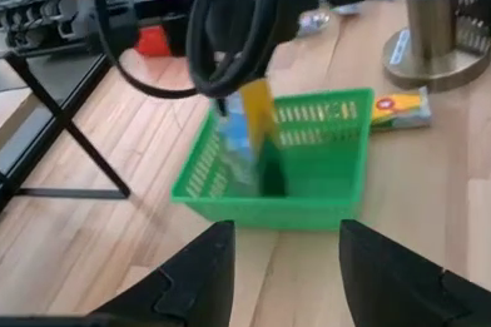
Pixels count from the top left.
- Suppose a check flags an error unless the small yellow packet @ (401, 110) sits right of the gripper from the camera's view. Would the check pass?
Options: yes | no
- yes
- Compared with the spot now at the image centre, does the green basket @ (322, 118) slip out of the picture later or earlier when the camera turns left?
Options: later | earlier
- earlier
- If you stood where the camera is, facing the same way, which way, right or left, would you turn your head to look straight at the green basket @ (322, 118)?
Options: right | left
- right
- If the gripper moved right, as seen from its wrist camera, would that carry it toward the small yellow packet @ (401, 110)?
Options: yes | no
- yes
